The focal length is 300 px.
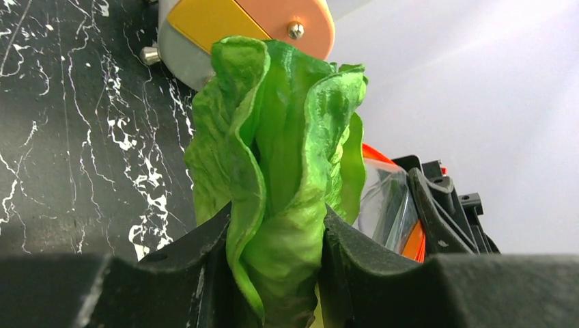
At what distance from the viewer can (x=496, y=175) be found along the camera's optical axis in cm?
62.7

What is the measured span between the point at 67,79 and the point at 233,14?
0.200 metres

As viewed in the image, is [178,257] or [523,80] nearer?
[178,257]

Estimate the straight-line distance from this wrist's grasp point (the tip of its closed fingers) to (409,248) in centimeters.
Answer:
7.3

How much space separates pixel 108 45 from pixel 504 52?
0.765 metres

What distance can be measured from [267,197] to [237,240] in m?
0.016

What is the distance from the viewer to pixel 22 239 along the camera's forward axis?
246mm

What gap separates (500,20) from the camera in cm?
64.8

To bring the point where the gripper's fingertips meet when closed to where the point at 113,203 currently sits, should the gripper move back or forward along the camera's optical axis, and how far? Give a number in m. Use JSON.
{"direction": "forward", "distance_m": 0.171}

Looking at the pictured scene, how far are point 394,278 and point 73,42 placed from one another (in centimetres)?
42.9

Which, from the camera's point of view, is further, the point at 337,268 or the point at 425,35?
the point at 425,35

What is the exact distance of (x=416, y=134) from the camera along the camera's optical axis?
718 mm

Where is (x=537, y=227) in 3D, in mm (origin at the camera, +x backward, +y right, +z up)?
(-584, 508, -122)

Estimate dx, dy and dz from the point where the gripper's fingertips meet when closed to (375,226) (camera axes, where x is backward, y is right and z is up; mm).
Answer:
(-4, 50, -12)

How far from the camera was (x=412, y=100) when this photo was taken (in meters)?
0.729

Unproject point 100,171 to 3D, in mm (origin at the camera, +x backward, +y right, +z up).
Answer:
(-321, -201, -5)

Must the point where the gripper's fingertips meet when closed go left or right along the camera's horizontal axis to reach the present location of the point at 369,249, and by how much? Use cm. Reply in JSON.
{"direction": "right", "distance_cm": 2.6}

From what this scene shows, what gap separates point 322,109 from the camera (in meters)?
0.089

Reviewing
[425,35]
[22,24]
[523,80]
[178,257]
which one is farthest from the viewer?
[425,35]

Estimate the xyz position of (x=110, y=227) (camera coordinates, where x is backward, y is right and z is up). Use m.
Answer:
(-0.311, -0.185, -0.064)

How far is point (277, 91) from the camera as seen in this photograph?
0.087 metres

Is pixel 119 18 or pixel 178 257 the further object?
pixel 119 18

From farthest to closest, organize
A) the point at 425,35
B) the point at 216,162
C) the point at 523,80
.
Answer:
the point at 425,35, the point at 523,80, the point at 216,162

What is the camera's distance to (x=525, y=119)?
610 mm

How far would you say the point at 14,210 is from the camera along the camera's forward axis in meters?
0.248

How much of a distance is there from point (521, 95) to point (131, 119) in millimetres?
745

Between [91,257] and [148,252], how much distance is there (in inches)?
13.49
